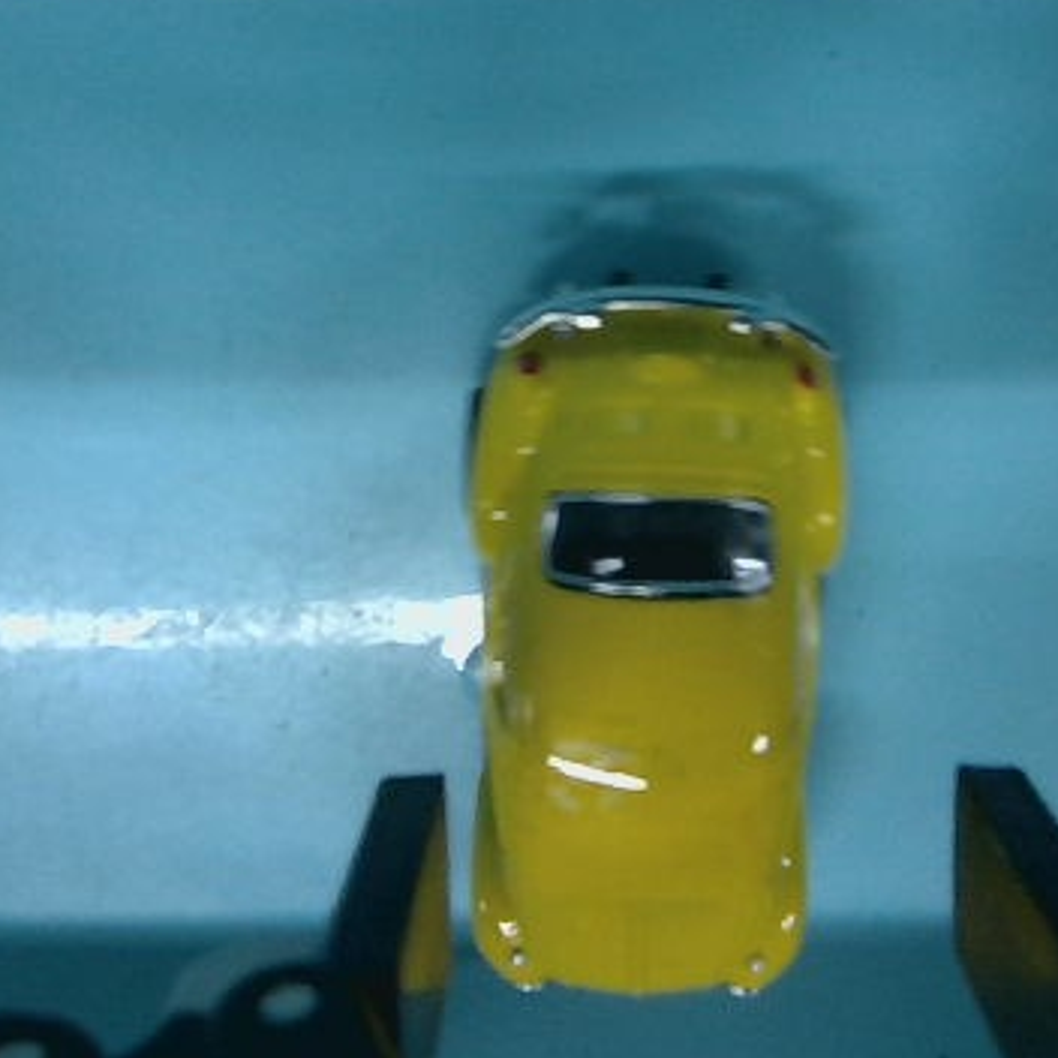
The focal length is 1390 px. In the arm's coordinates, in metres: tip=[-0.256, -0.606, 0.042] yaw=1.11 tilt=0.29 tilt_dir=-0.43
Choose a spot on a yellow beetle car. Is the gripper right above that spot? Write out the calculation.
Yellow beetle car: pixel (659, 428)
Going straight down, the gripper lands at: (698, 820)
Error right in the picture ≈ -0.004 m
Error up in the picture ≈ 0.048 m
Picture right, in the arm's axes = (cos(yaw), sin(yaw)) = (cos(1.11), sin(1.11)) = (0.445, 0.896)
Picture up, in the arm's axes = (-sin(yaw), cos(yaw)) = (-0.896, 0.445)
Move = error right × picture right + error up × picture up = -0.004 × (0.445, 0.896) + 0.048 × (-0.896, 0.445) = (-0.045, 0.018) m
Target = tip + move = (-0.256, -0.606) + (-0.045, 0.018) = (-0.301, -0.588) m
Length of the move = √((-0.045)² + 0.018²) = 0.048 m
Lined up (within 0.02 m)? 0.048 ≥ 0.02, so no
